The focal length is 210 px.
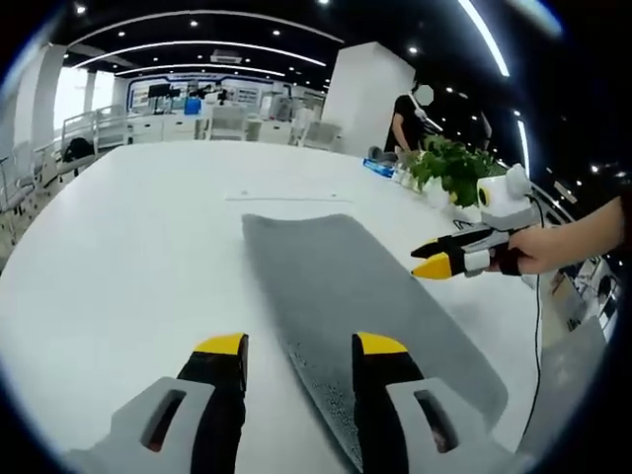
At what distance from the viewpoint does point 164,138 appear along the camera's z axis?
1.757 meters

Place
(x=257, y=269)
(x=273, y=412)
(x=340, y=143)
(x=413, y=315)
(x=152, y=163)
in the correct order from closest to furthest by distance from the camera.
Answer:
(x=273, y=412) < (x=413, y=315) < (x=257, y=269) < (x=152, y=163) < (x=340, y=143)

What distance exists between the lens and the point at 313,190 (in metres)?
0.472

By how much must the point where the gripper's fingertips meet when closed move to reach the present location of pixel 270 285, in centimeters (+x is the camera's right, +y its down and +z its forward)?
(-3.5, -0.7, 7.1)

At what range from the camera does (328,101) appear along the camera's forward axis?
3.206 metres

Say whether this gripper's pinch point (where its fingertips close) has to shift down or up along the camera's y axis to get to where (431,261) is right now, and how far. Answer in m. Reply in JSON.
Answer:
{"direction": "up", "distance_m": 0.026}

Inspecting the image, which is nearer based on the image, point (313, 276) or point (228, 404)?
point (228, 404)

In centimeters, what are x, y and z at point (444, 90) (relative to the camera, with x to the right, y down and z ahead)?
(273.1, -302.8, 272.3)

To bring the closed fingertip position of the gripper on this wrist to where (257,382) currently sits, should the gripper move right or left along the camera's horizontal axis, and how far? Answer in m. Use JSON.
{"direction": "left", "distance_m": 0.035}

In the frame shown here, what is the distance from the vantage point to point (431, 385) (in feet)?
0.174

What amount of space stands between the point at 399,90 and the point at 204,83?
487.5 centimetres

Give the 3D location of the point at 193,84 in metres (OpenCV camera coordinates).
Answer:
(-3.110, -4.171, 3.773)

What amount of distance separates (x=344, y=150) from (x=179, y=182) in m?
2.838

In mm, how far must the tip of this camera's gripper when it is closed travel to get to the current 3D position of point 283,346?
50

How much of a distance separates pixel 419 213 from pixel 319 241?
0.411 metres

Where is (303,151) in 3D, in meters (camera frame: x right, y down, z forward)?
(-0.026, -0.401, 0.889)

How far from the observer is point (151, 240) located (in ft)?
0.685

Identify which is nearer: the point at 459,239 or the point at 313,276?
the point at 313,276

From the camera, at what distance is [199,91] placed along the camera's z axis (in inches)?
157.60

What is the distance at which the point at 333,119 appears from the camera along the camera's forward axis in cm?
306.5

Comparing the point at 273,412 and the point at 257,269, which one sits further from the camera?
the point at 257,269

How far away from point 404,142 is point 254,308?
1.548 m

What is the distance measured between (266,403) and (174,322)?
0.099m

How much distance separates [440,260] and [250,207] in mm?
288

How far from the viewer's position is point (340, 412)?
4.45 inches

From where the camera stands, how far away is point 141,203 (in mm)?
264

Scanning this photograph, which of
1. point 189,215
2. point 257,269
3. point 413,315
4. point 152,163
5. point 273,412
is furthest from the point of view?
point 152,163
